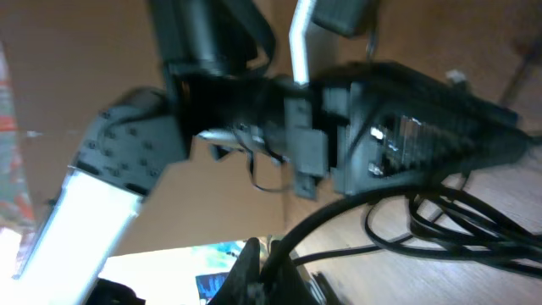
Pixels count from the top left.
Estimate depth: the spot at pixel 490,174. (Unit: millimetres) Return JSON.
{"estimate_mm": 196}
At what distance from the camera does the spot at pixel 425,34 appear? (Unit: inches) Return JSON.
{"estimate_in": 9.5}
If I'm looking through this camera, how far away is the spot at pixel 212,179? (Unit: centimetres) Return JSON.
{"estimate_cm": 85.1}
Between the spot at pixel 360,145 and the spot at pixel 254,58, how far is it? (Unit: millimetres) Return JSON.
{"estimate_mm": 105}
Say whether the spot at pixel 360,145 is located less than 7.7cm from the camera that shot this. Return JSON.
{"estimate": false}
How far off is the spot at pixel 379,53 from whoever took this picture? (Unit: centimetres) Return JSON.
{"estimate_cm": 31.2}
